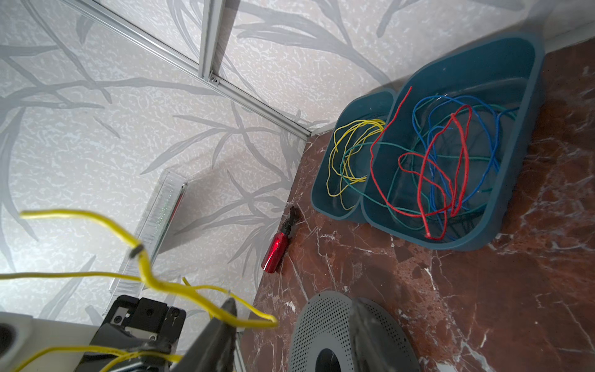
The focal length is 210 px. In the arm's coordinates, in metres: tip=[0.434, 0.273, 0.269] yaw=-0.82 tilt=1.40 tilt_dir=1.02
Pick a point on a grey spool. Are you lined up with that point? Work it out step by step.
Grey spool: pixel (321, 331)
Spot straight below the gripper: (520, 358)
Error right in the image ≈ -0.201 m
Error up in the image ≈ 0.050 m
Image right, in the arm's axes = (cos(yaw), sin(yaw)) = (cos(-0.82), sin(-0.82)) = (0.682, -0.731)
Image up, in the arm's axes = (-sin(yaw), cos(yaw)) = (0.731, 0.682)
Move = error right · image right + error up · image up = -0.201 · (0.682, -0.731) + 0.050 · (0.731, 0.682) = (-0.101, 0.181) m
Target = tip + move = (0.434, 0.273) + (-0.101, 0.181) = (0.333, 0.454) m
Distance to move = √((-0.101)² + 0.181²) = 0.207 m
Lined up (within 0.02 m)? 0.207 ≥ 0.02, so no
